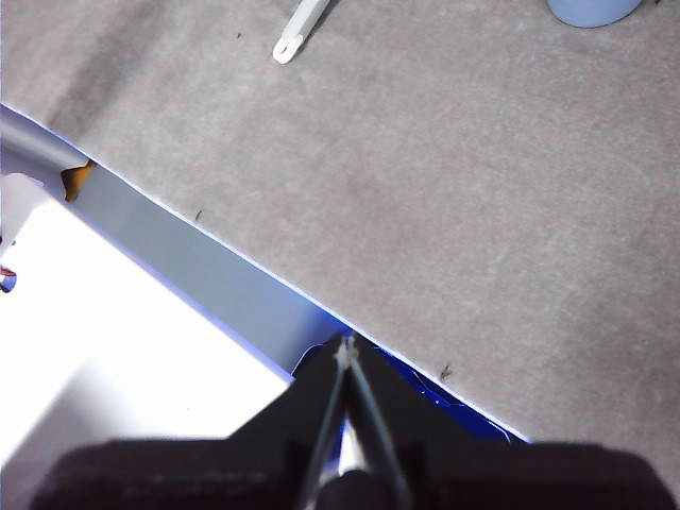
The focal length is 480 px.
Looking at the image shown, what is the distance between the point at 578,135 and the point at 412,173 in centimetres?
9.7

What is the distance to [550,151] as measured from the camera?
278 millimetres

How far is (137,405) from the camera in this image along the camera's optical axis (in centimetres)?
34.9

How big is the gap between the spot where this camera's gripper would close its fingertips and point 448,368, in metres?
0.152

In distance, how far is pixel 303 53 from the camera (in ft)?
1.207

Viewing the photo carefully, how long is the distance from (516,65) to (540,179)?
78 millimetres

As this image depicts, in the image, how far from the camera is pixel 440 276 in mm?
284

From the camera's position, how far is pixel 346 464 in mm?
138

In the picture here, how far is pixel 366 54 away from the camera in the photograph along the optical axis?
345 mm

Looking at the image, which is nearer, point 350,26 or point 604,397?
point 604,397

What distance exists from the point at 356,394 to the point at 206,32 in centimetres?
39.8

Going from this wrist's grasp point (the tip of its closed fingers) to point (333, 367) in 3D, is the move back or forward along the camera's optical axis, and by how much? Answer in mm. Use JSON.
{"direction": "back", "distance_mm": 26}

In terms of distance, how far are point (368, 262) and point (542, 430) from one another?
0.134m

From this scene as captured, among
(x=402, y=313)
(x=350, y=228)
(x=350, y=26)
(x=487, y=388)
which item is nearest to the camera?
(x=487, y=388)

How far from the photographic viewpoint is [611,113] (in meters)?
0.271

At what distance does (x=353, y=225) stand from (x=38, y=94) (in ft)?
1.279

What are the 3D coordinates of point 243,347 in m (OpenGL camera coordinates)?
(-0.071, -0.064, -0.327)

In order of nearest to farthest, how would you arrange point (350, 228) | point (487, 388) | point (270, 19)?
point (487, 388), point (350, 228), point (270, 19)

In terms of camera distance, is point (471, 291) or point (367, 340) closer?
point (471, 291)

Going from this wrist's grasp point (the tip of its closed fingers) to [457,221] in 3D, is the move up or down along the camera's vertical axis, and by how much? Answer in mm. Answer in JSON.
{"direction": "up", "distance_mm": 45}

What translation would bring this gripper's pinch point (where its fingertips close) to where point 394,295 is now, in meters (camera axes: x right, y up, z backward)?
(0.028, 0.000, -0.158)

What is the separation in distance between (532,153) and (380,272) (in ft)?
0.374

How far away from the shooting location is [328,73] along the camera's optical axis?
354 mm

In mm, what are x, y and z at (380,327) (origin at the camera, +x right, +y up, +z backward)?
(20, -45, -290)

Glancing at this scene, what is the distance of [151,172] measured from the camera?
397mm

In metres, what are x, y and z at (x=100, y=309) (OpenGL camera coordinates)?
(-0.198, -0.045, -0.384)

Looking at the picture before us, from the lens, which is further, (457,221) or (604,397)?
(457,221)
